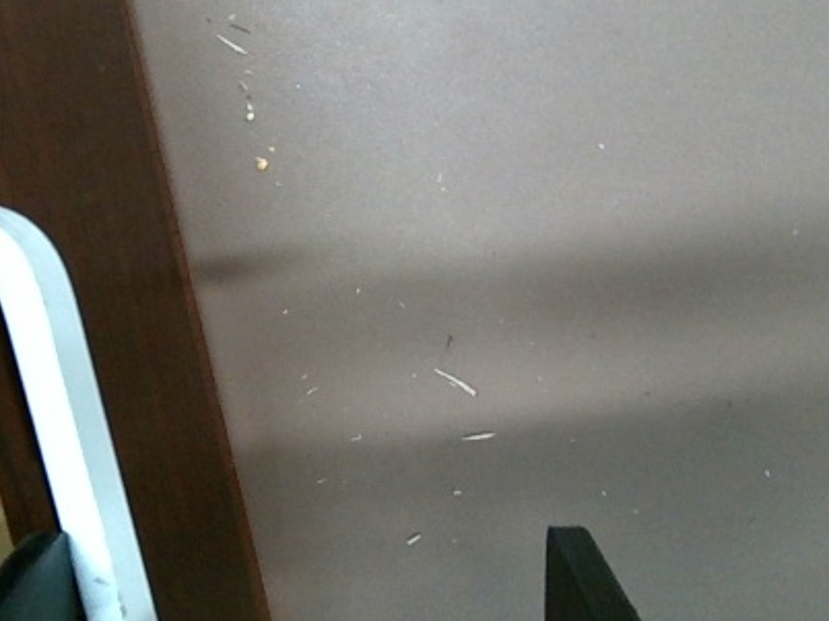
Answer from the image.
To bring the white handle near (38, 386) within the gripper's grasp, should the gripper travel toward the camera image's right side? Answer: no
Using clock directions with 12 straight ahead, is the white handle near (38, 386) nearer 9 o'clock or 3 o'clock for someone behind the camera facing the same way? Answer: 9 o'clock
